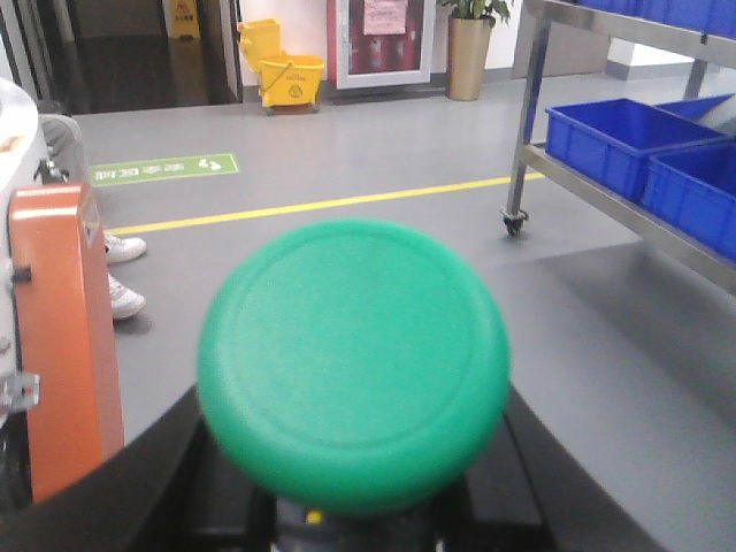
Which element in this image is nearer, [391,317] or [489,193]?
[391,317]

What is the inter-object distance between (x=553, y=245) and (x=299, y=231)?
2.32 m

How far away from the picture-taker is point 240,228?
2.38 metres

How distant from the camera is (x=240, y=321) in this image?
7.9 cm

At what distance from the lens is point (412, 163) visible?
3.03 meters

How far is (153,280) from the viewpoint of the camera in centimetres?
204.2

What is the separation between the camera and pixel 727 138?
1.71m

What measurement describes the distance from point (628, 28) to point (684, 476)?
115.8cm

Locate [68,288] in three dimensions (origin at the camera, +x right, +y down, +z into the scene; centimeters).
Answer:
(-35.7, 4.5, 72.2)

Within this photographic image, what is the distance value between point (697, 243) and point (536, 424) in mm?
1652

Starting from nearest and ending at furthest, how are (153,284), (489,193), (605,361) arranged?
(605,361) → (153,284) → (489,193)

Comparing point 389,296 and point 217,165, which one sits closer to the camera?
point 389,296

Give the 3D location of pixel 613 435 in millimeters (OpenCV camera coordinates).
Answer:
(657, 461, 1440)

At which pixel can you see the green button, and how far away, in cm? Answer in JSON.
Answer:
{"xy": [351, 362], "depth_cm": 7.5}

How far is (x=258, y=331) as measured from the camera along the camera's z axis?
0.256ft

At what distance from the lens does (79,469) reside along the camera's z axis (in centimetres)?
71.6

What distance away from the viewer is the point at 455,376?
0.241ft

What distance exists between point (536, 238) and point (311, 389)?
237.2 cm
